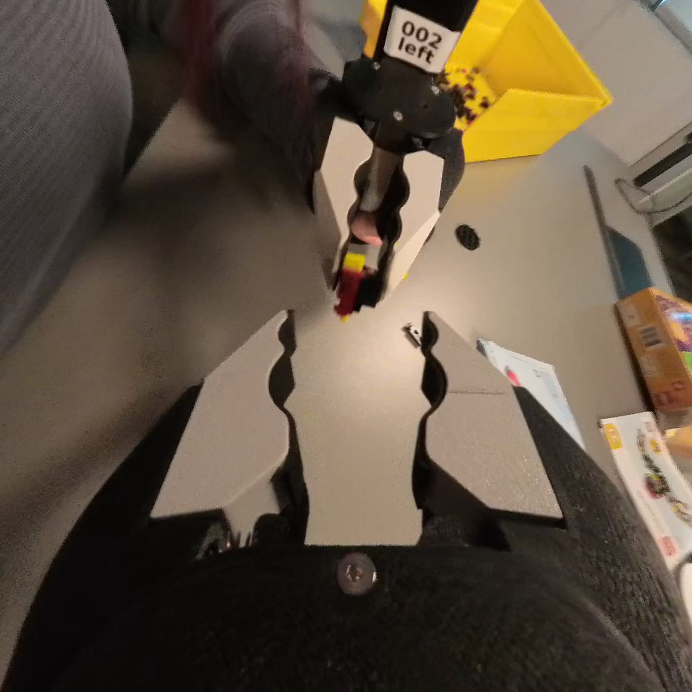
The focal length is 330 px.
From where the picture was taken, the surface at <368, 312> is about 27.6 centimetres away.
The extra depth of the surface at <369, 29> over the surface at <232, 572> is 33.4 centimetres.
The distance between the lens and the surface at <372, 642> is 4.4 centimetres.
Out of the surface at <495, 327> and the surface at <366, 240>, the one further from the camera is the surface at <495, 327>.
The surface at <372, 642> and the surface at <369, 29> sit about 53.5 centimetres from each other.
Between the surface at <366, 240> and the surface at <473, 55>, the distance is 48.7 centimetres.
